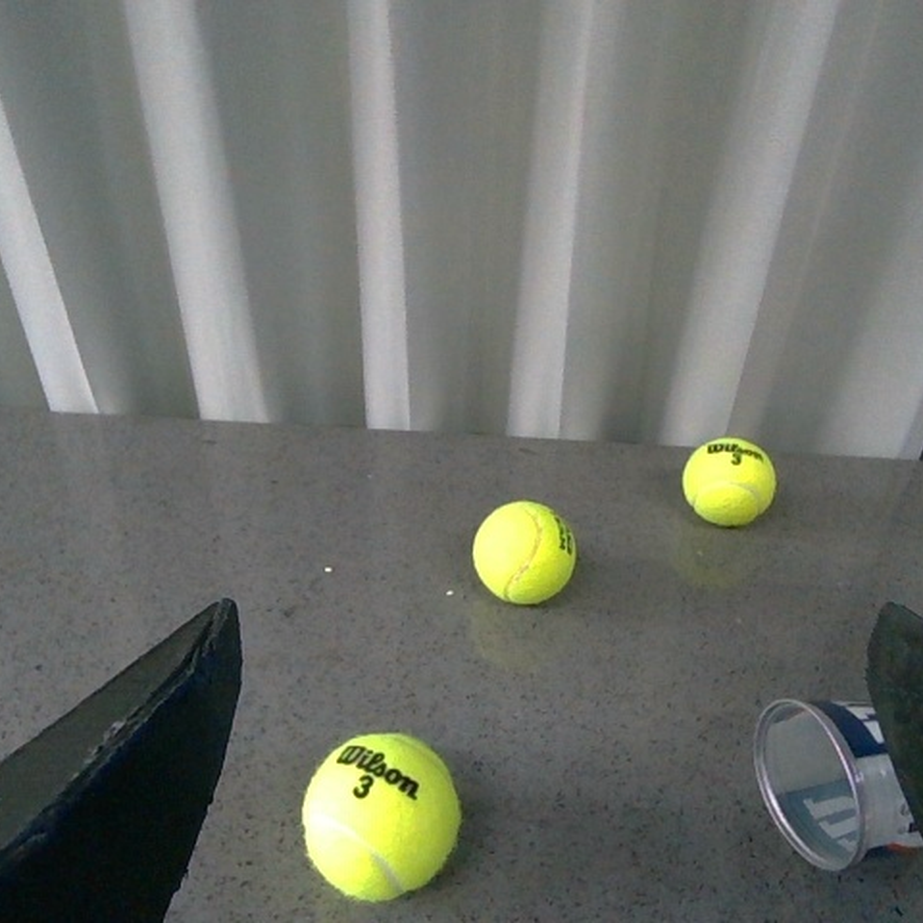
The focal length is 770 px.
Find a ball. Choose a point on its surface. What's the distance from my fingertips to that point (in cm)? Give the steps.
Where the fingertips would meet: pixel (545, 634), depth: about 10.2 cm
Ball: pixel (383, 808), depth: about 30.9 cm
Forward = object depth - fingertip depth = 30.9 - 10.2 = 20.7 cm
Right of the fingertips: about -4.7 cm
Down from the fingertips: about 11.4 cm
Straight-line distance = sqrt(forward^2 + right^2 + down^2) = sqrt(20.7^2 + (-4.7)^2 + 11.4^2) = 24.1 cm
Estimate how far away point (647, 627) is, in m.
0.498
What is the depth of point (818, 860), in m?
0.351
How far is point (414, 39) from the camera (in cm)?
52.7
